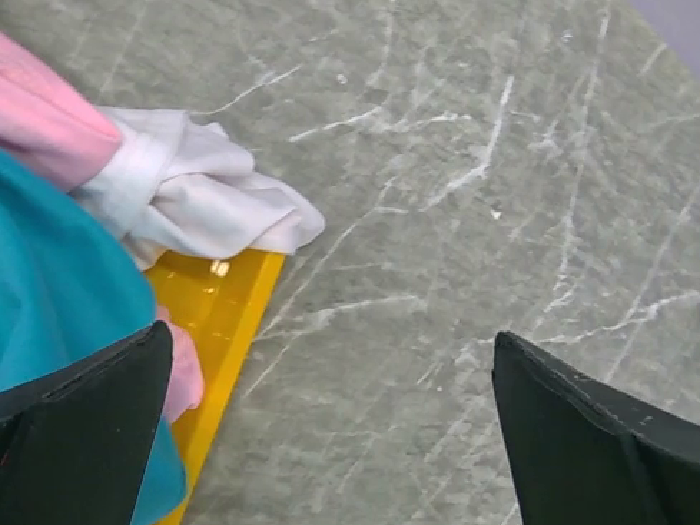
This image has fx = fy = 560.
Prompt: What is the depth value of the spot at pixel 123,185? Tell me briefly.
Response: That's 29.3 centimetres.

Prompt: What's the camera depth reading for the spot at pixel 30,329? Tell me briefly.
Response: About 23.5 centimetres.

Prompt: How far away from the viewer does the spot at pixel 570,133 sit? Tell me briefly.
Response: Somewhere near 53.7 centimetres.

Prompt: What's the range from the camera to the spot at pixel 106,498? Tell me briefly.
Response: 11.1 centimetres or so.

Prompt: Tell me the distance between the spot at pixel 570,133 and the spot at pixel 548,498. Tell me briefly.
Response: Estimated: 49.4 centimetres.

